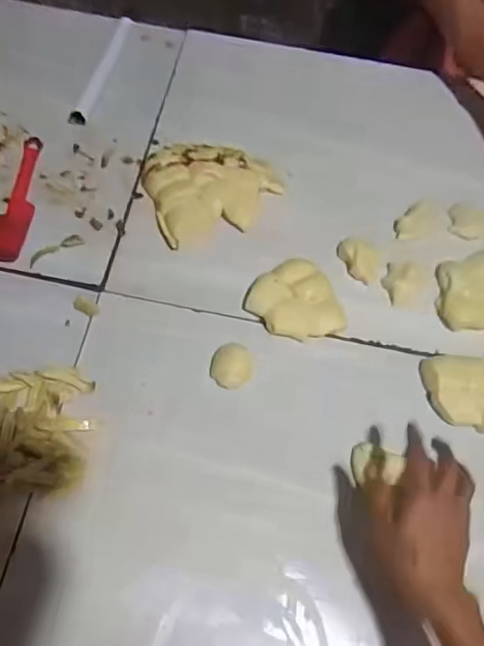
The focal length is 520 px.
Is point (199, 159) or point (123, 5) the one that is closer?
point (199, 159)

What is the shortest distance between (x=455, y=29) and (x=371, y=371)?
0.535 metres

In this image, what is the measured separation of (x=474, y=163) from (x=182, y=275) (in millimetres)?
455

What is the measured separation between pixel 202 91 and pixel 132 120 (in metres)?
0.111

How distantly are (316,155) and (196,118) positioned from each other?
18.1 centimetres

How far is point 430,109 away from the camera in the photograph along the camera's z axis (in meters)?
0.791

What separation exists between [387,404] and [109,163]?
0.515 metres

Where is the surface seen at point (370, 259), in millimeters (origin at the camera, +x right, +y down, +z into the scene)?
(162, -77, 679)

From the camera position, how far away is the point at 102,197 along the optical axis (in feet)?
2.302

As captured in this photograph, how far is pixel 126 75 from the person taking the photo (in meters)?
0.819

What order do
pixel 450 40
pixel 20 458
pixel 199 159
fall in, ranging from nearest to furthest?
pixel 20 458 < pixel 199 159 < pixel 450 40

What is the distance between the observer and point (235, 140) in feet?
2.585

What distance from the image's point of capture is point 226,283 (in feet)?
2.138

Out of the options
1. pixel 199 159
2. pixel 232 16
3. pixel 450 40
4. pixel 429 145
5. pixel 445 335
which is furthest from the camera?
pixel 232 16

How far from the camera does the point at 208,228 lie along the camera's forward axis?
681 mm

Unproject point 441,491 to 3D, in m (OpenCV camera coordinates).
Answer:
(0.181, 0.155, 0.467)

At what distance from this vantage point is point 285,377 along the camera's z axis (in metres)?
0.771

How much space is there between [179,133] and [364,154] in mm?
268

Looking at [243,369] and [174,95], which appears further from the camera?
[174,95]

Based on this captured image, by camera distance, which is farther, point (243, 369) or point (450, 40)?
point (450, 40)

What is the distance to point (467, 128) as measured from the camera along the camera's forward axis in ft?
2.592

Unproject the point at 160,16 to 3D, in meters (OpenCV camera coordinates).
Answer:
(-0.186, -0.687, 1.252)

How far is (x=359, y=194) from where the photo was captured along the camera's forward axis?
773mm
